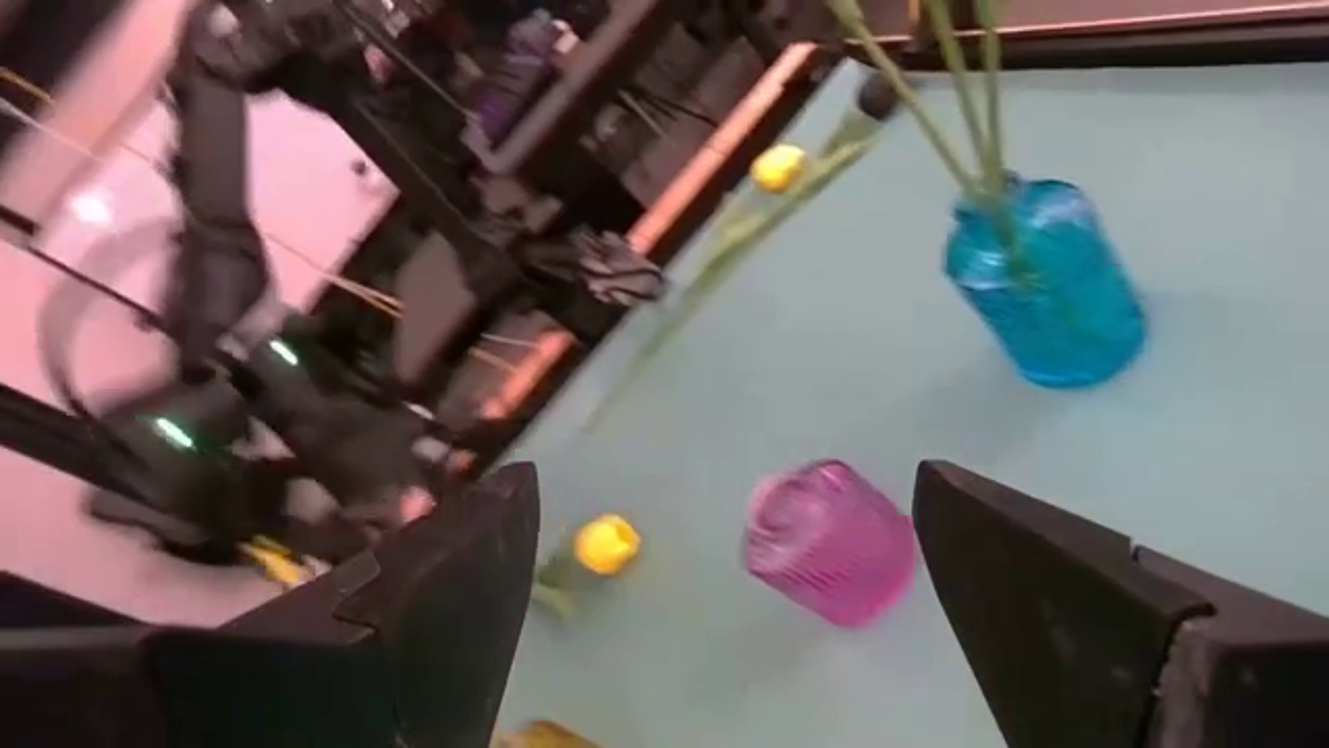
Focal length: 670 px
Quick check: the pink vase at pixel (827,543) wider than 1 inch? yes
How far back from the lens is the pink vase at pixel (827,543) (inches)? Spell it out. twelve inches
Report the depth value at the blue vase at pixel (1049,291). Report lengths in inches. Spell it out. twelve inches
